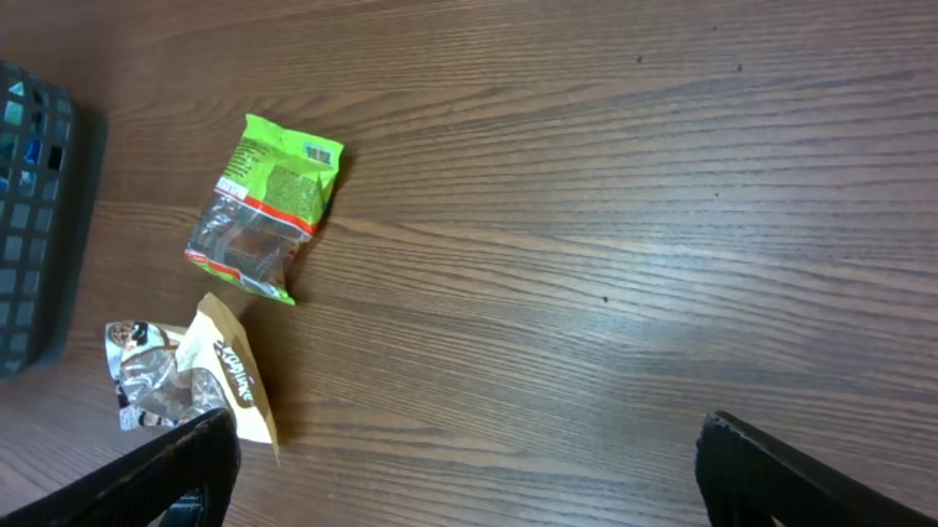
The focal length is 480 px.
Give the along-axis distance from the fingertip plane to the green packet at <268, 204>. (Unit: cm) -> Something like 35.1 centimetres.
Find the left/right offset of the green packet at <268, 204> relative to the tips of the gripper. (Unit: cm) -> That's 18.5 centimetres left.
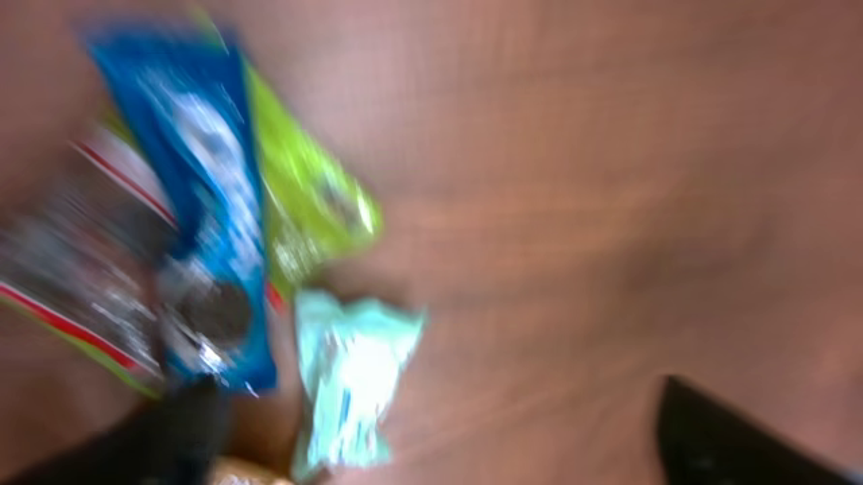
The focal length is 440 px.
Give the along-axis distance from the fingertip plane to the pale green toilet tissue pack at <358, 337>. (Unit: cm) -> Something like 15.2 centimetres.
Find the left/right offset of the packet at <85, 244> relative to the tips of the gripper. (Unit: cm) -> That's 17.5 centimetres left.
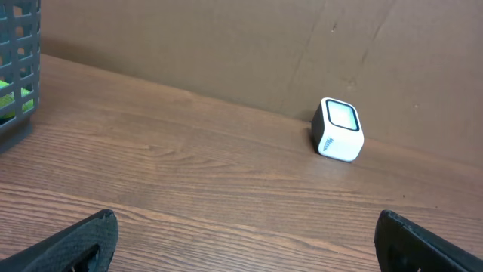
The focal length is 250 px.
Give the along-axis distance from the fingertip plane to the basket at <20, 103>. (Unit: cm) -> Something like 20.7 centimetres.
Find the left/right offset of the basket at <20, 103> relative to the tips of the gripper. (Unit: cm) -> That's 26.5 centimetres left.
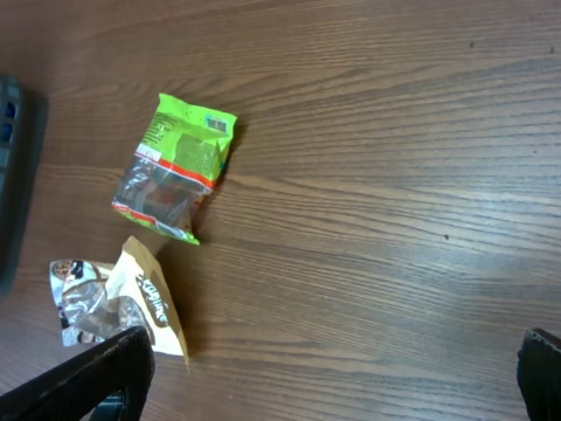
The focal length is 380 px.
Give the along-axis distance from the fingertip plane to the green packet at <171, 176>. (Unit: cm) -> Something like 34.8 centimetres.
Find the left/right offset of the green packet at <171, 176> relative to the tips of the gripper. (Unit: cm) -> That's 19.3 centimetres left.
